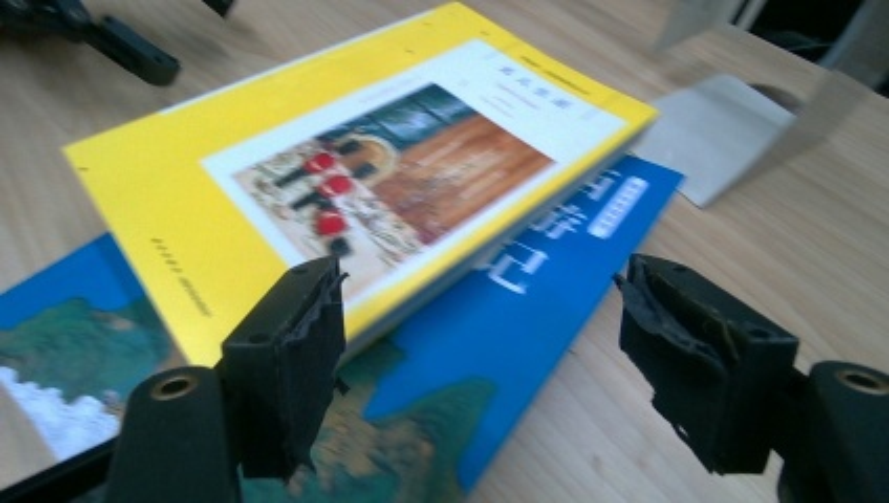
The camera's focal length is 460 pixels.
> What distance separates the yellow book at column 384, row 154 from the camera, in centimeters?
Depth: 19.4 centimeters.
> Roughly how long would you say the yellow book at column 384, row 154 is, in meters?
My estimate is 0.222 meters.
